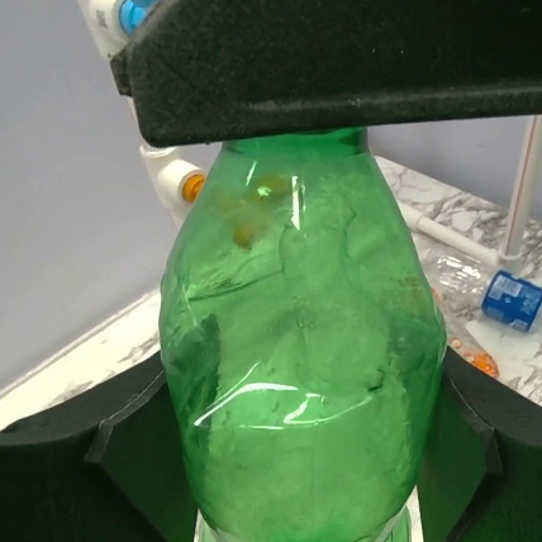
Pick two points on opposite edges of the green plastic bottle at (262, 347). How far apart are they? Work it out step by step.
Actual size: about 5.4 cm
Edge pixels: (161, 347), (443, 347)
Size in the image = 443 - 161 = 282 px
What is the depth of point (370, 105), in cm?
7.0
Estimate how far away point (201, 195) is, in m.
0.087
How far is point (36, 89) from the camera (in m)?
0.548
